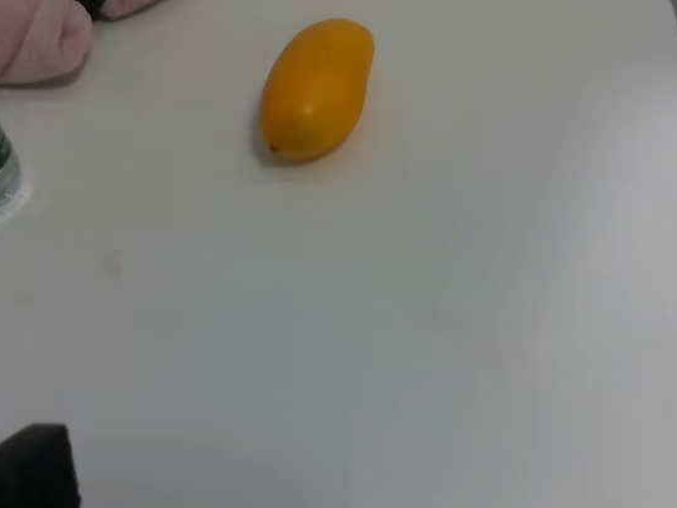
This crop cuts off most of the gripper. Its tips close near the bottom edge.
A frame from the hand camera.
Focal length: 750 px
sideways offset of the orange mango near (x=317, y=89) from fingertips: Left: 3.6 cm
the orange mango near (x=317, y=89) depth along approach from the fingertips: 37.9 cm
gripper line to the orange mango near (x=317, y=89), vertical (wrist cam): Up: 1.3 cm
